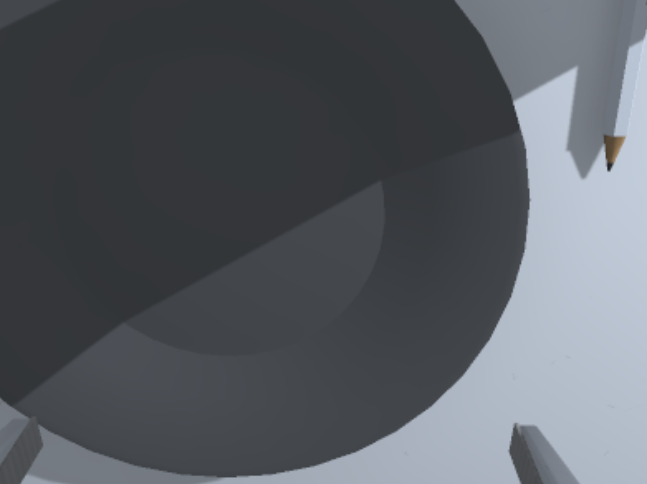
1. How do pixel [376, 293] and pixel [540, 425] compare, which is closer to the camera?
Pixel [376, 293], I think.
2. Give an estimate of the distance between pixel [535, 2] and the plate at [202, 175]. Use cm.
I get 10 centimeters.
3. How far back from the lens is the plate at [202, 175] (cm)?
Depth: 18 centimeters.
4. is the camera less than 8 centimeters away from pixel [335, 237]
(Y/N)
N
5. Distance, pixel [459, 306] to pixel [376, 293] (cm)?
Around 3 centimeters, point to point.
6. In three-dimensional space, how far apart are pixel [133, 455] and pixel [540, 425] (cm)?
I'd say 15 centimeters.
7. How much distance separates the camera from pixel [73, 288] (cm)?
The depth is 20 centimeters.
